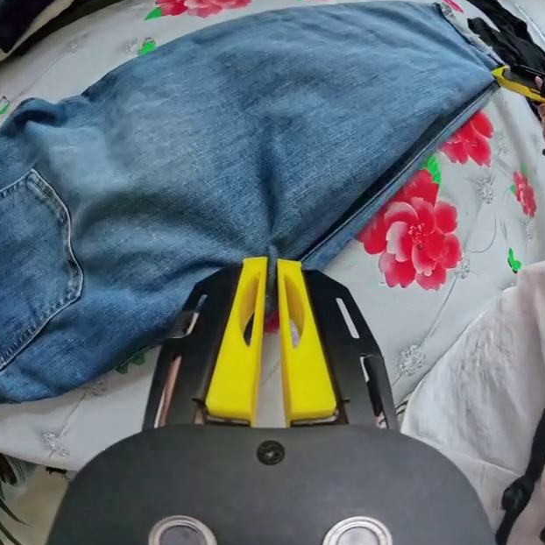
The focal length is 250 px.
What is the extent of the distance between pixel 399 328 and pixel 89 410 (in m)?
0.33

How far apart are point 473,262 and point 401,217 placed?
120 millimetres

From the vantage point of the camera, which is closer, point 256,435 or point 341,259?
point 256,435

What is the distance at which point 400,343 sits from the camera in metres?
0.23

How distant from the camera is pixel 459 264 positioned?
9.43 inches

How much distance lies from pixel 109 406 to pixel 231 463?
0.23 metres

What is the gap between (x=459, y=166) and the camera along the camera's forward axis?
9.78 inches

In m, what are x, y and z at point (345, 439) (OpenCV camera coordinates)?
(0.017, 0.040, 0.050)

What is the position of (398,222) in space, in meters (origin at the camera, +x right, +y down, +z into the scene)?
(0.132, -0.052, 0.235)

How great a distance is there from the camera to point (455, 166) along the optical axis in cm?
24.7

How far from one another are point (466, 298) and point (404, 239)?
0.11 meters

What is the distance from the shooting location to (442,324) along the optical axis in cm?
23.1

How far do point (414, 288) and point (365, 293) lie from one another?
2.31 inches

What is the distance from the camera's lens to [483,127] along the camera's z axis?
0.26 m

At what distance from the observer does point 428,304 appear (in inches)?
9.10

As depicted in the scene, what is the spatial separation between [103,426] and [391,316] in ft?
1.03

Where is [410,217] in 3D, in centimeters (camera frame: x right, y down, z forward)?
(14.9, -5.8, 23.7)

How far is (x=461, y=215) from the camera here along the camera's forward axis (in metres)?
0.24

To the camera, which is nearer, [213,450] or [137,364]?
[213,450]

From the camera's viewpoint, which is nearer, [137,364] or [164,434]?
[164,434]

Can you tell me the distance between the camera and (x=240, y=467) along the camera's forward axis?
45 mm
